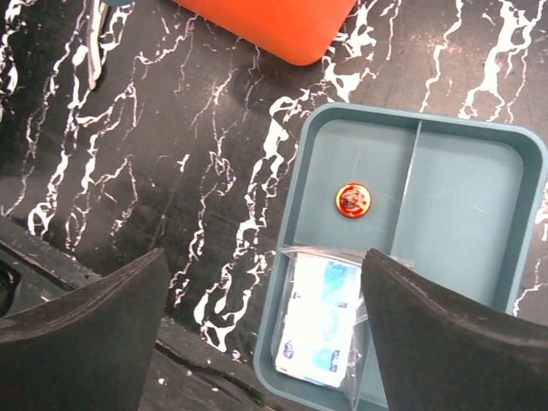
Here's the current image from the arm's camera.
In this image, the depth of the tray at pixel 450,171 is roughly 0.263 metres.
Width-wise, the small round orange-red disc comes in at 0.025 metres.
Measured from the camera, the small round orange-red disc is 0.275 metres away.
